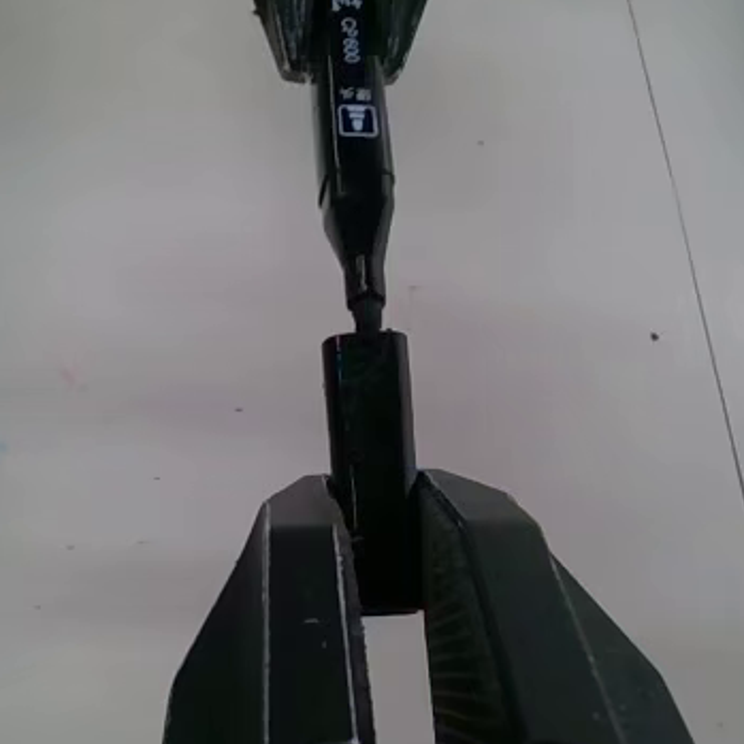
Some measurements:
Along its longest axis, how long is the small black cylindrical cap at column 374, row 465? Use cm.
3.4 centimetres
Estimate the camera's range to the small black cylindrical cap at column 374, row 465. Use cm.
10.1 centimetres
